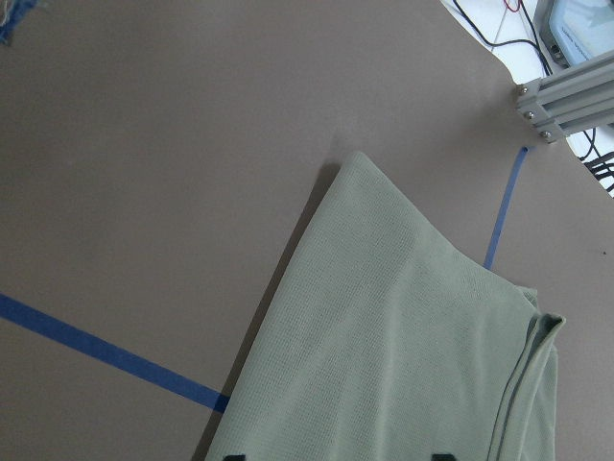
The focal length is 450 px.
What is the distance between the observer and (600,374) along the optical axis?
500 millimetres

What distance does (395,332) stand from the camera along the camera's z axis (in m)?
0.35

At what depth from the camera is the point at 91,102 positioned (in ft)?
0.84

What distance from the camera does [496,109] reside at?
454 mm

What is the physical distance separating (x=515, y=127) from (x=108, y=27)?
15.48 inches

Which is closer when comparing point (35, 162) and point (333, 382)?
point (35, 162)

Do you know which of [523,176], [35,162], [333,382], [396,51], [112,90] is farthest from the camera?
[523,176]

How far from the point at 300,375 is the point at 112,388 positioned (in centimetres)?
11.8

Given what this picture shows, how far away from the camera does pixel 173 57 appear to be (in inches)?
11.17

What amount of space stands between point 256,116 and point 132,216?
109mm

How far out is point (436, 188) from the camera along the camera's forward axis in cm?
39.6

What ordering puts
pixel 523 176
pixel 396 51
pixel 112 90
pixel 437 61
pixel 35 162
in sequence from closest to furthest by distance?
pixel 35 162
pixel 112 90
pixel 396 51
pixel 437 61
pixel 523 176

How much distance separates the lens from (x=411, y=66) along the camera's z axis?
0.40 m

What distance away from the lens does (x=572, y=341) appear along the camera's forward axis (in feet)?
1.57

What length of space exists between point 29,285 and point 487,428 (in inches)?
14.62

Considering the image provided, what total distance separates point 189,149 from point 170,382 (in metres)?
0.14

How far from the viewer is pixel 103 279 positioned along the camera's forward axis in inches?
9.77

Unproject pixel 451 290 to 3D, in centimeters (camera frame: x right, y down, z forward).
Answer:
(12.6, 5.0, 39.1)

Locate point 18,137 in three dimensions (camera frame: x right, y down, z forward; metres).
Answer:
(-0.153, -0.050, 0.235)

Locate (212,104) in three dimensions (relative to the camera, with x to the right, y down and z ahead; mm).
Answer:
(-63, -85, 294)

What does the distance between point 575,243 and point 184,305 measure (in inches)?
17.52

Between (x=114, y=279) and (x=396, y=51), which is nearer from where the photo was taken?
(x=114, y=279)
